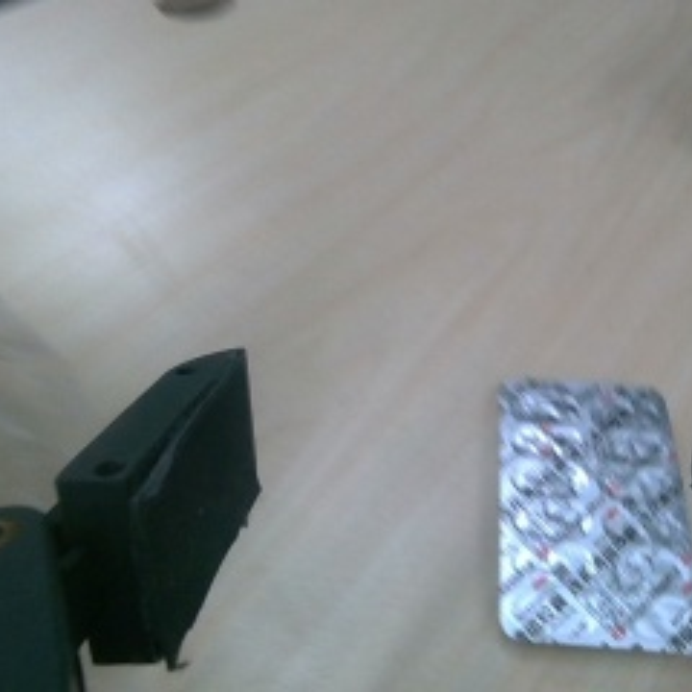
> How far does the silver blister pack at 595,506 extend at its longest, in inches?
Around 3.4 in.
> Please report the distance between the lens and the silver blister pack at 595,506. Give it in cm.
Around 19.5 cm.
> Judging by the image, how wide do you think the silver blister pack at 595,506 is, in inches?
Around 2.3 in.
